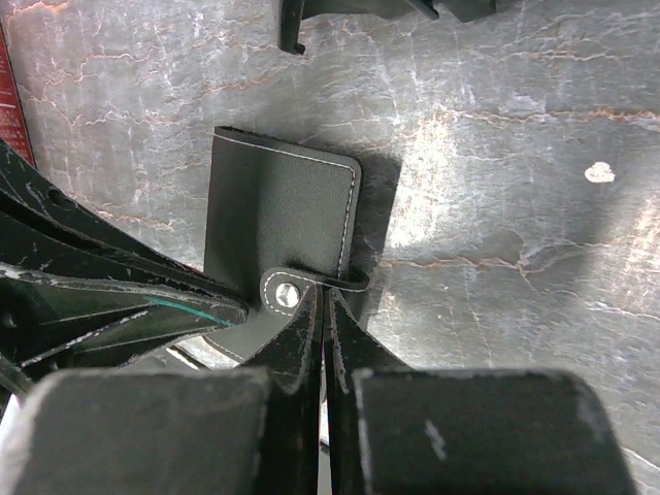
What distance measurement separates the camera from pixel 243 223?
0.578 ft

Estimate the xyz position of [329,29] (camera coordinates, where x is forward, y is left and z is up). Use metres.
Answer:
(0.152, 0.000, 0.083)

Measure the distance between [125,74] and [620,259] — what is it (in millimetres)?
243

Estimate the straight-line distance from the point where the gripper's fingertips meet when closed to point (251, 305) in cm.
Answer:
4.7

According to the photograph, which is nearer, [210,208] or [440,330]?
[440,330]

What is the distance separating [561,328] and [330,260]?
0.081 metres

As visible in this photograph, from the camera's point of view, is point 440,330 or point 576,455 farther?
point 440,330

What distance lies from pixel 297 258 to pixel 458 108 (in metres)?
0.080

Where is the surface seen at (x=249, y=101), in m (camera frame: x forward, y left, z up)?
(0.179, 0.035, 0.065)

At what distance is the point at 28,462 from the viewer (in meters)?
0.030

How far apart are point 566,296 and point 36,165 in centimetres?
34.3

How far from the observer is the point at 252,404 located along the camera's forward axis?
0.033 meters

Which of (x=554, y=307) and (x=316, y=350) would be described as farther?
(x=554, y=307)

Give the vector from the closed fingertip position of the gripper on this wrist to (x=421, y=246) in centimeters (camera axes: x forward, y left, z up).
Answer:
(0.1, -3.7, 1.8)

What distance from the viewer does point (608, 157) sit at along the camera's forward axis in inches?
4.51

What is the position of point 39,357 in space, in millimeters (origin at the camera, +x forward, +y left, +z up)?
(140, 101, -38)

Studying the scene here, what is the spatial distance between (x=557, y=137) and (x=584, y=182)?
15mm

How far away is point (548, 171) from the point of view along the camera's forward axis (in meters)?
0.123

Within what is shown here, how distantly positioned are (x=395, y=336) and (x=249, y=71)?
5.08 inches

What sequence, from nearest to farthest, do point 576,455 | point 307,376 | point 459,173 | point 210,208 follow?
point 576,455
point 307,376
point 459,173
point 210,208

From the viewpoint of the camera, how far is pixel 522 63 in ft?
0.398

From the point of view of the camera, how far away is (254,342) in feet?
0.610

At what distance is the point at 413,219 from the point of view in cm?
15.0

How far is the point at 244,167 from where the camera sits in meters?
0.169

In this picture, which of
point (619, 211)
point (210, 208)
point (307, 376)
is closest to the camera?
point (307, 376)

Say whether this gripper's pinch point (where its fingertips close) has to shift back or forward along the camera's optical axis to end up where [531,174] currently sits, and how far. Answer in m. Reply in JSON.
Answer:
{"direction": "back", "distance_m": 0.023}

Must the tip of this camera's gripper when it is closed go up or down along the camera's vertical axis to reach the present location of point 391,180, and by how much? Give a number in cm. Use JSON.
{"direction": "up", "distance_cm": 4.3}
